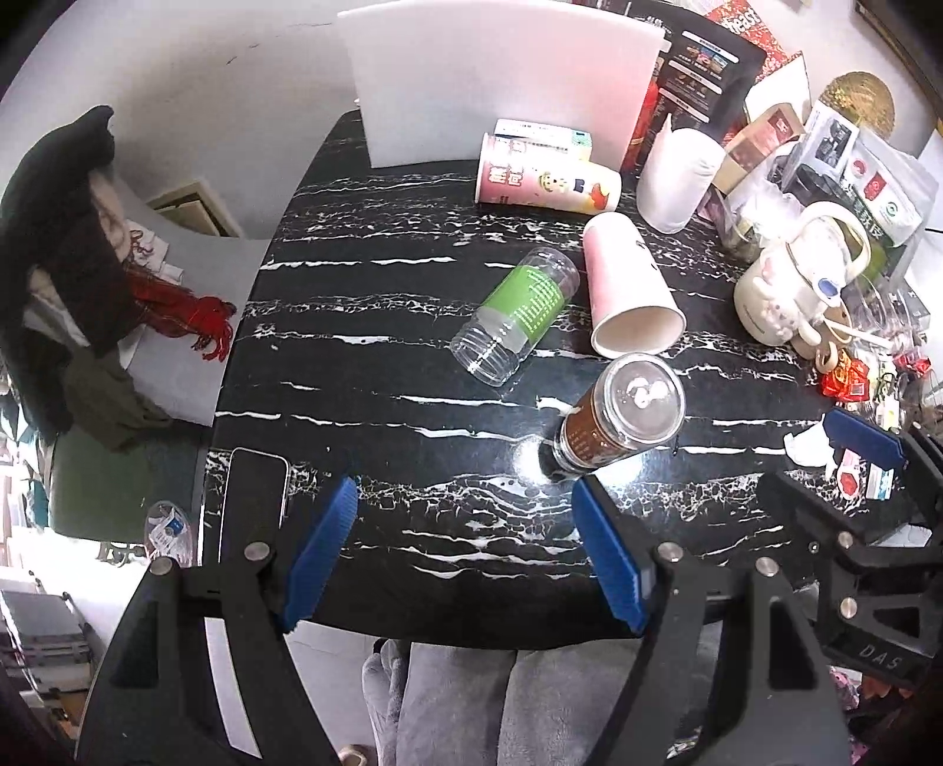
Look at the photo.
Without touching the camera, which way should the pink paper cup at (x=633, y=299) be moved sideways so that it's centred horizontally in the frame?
Left.
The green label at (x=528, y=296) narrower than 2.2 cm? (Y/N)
N.
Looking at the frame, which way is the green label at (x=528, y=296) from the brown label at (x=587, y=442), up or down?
Up.
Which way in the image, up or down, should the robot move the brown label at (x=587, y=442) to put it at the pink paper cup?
Up.
